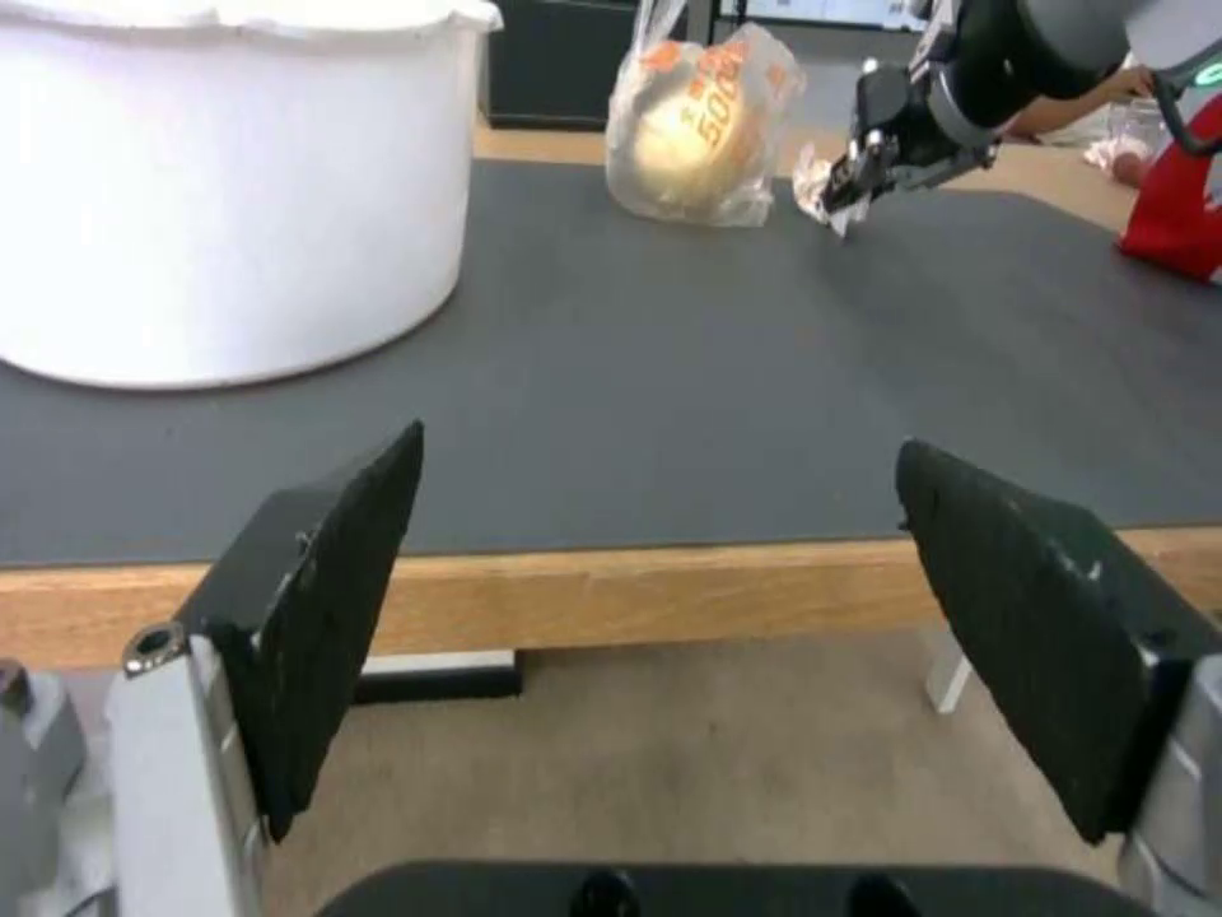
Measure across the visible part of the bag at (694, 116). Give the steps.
Real size ≈ 11.1 cm
Opposite edges: (613, 94), (779, 140)
Size in the image = √((779 − 613)² + (140 − 94)²) = 172 px
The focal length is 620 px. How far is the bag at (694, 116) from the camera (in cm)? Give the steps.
Distance = focal length × real size / size in the image = 620 × 11.1 / 172 = 40.0 cm
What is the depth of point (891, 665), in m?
1.255
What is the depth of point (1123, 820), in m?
0.079
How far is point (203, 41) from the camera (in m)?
0.154
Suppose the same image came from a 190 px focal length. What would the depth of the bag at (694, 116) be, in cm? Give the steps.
Distance = focal length × real size / size in the image = 190 × 11.1 / 172 = 12.3 cm
